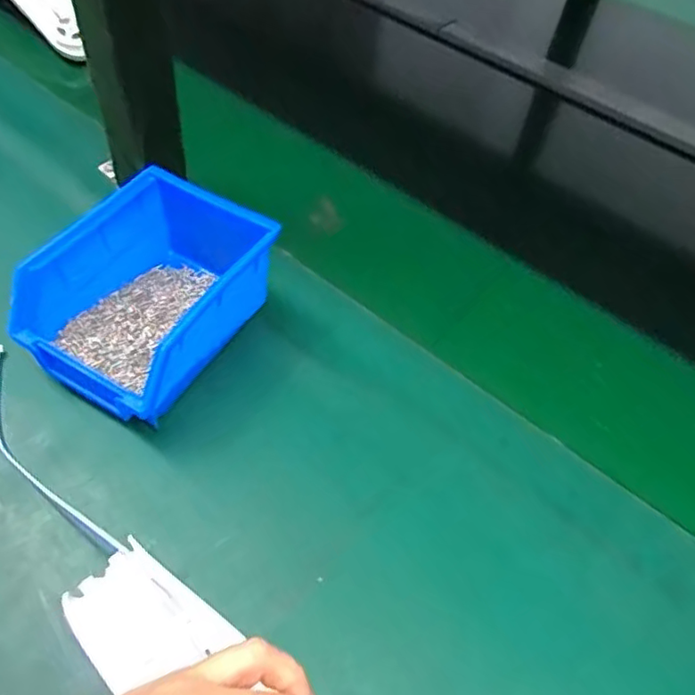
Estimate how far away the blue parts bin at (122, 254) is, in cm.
39.0
